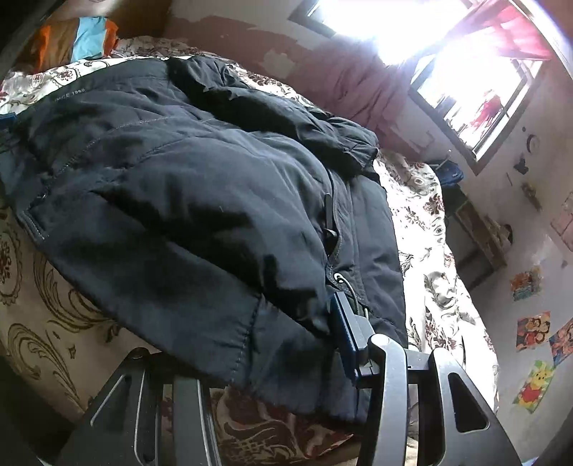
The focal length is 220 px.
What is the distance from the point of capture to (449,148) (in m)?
1.133

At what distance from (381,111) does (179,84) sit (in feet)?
3.961

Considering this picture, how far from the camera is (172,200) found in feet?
0.301

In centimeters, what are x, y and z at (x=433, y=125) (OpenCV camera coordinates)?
(96.7, -78.5, 107.5)

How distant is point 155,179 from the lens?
0.092 m

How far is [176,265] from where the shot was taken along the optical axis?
0.088 meters

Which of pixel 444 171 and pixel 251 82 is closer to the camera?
pixel 251 82

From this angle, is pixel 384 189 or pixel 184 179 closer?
pixel 184 179

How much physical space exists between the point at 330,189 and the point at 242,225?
133 millimetres

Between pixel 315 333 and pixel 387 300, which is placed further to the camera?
pixel 387 300

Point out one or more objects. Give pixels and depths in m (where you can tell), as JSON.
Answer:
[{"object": "jacket", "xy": [186, 200], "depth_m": 0.094}, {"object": "wooden shelf", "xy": [480, 236]}]

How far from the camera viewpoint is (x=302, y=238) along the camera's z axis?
126 mm

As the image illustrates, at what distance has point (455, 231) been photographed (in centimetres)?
117.9

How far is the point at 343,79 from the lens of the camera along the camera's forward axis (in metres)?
0.975

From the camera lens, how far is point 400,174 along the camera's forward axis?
3.621ft

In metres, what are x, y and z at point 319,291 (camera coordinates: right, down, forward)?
(0.018, 0.026, 0.118)

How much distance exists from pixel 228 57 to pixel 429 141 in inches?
55.67

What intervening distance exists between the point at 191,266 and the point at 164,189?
0.040m
